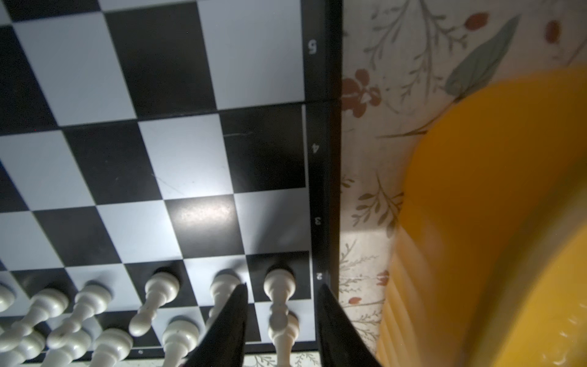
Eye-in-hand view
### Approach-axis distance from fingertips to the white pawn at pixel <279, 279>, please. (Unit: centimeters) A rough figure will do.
approximately 1 centimeter

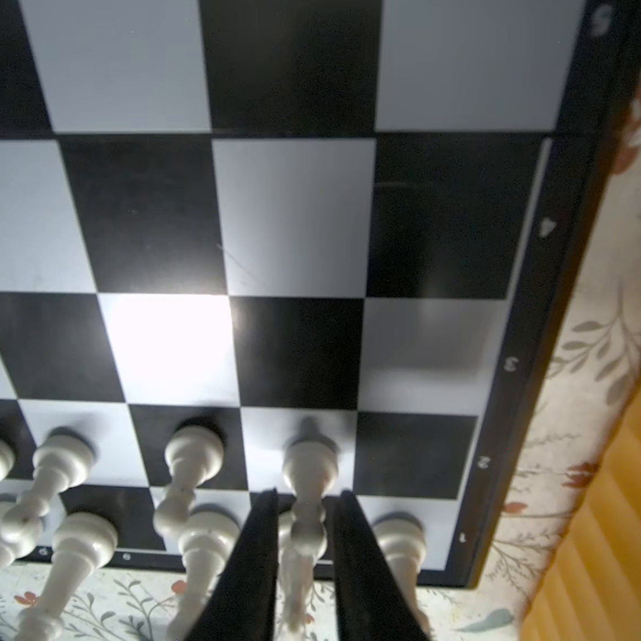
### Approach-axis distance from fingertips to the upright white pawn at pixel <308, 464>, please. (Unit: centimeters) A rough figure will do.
approximately 1 centimeter

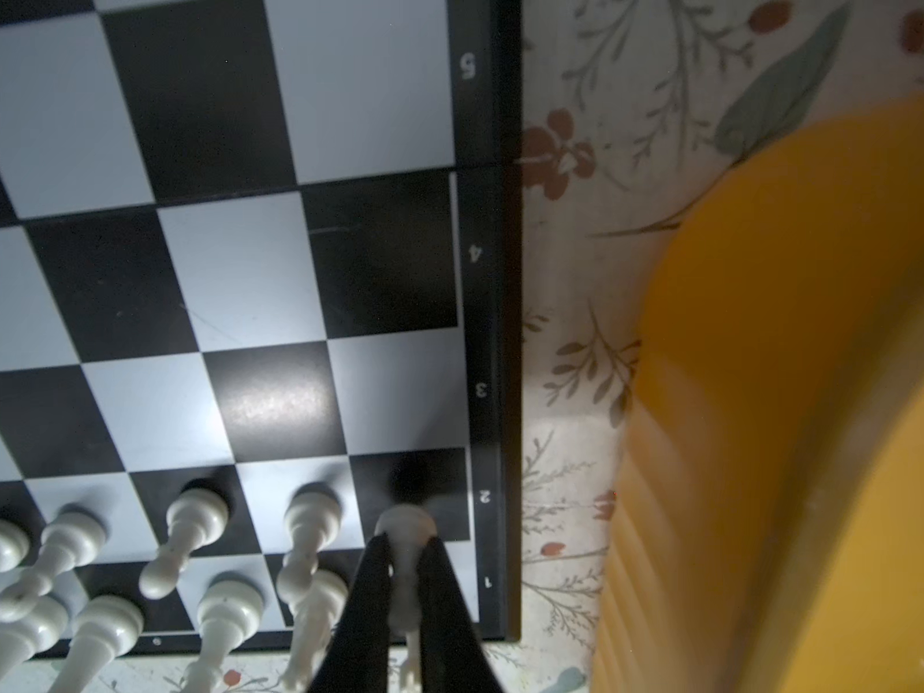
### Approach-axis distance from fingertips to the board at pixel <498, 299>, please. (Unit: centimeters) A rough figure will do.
approximately 2 centimeters

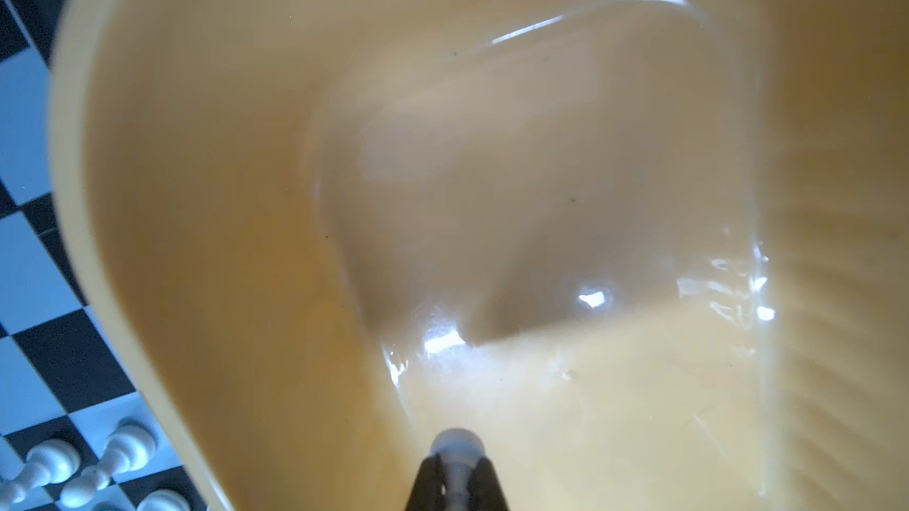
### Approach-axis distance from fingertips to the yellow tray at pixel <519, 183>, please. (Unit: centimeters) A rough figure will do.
approximately 5 centimeters

